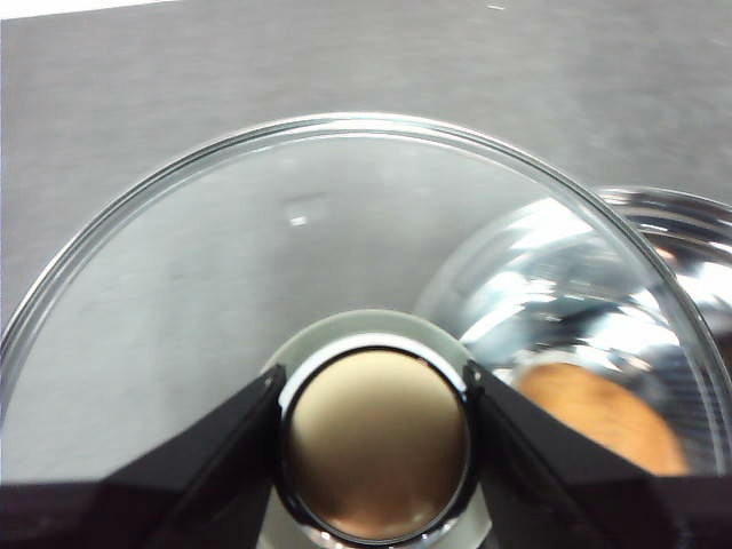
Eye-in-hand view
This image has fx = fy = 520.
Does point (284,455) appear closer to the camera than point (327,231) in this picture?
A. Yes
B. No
A
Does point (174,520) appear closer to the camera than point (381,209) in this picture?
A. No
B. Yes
B
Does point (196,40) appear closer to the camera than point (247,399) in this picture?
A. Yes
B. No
B
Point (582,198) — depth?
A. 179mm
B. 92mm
A
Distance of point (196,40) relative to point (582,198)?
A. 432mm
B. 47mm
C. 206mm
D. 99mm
A
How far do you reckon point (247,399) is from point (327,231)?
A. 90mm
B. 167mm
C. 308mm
C
